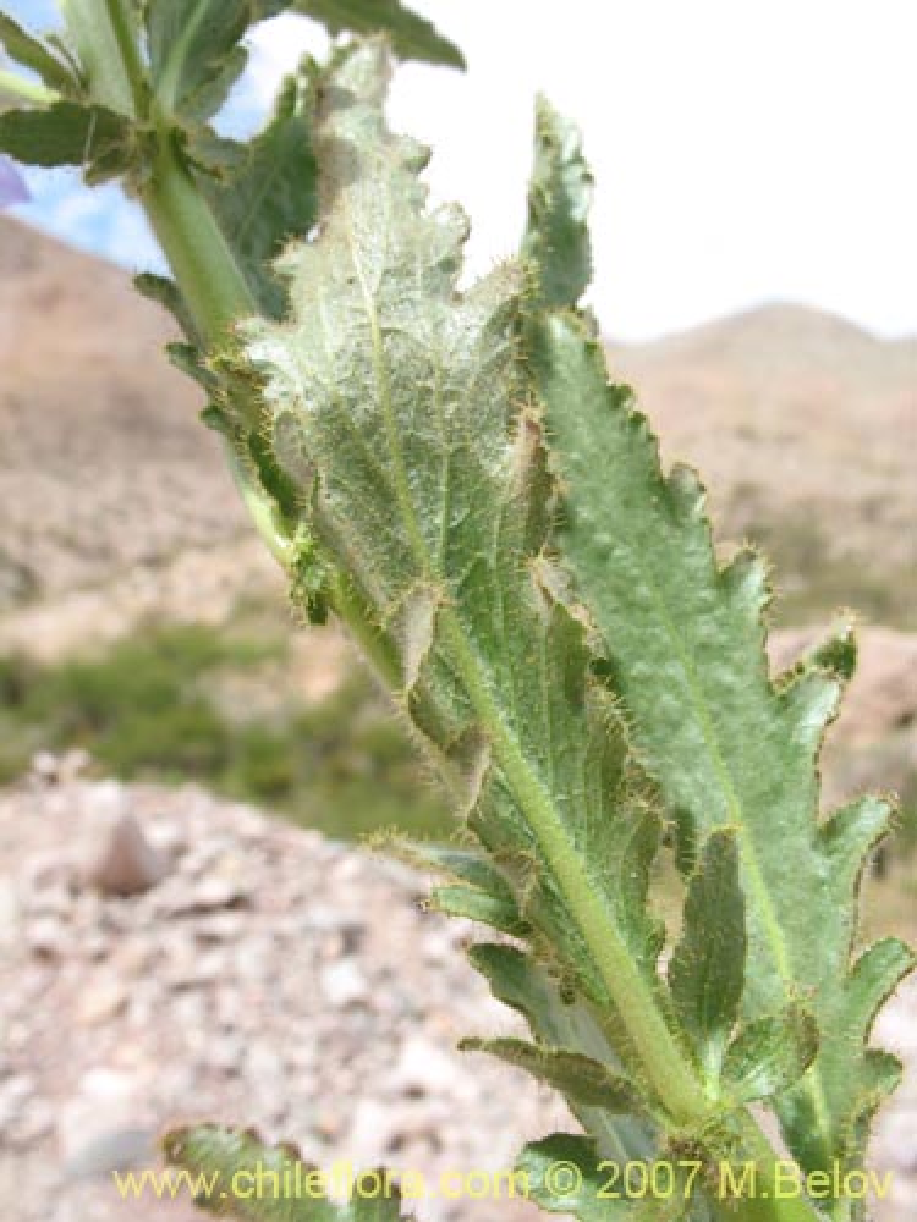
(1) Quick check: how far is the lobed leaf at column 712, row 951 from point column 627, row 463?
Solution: About 51 millimetres.
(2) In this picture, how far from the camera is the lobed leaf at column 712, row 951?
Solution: About 191 millimetres.
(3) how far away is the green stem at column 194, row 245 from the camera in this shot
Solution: About 208 millimetres.
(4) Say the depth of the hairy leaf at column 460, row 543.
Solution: About 199 millimetres.
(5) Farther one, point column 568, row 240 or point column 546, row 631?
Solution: Point column 568, row 240.
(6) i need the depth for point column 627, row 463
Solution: About 219 millimetres.
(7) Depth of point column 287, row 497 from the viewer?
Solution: About 196 millimetres.
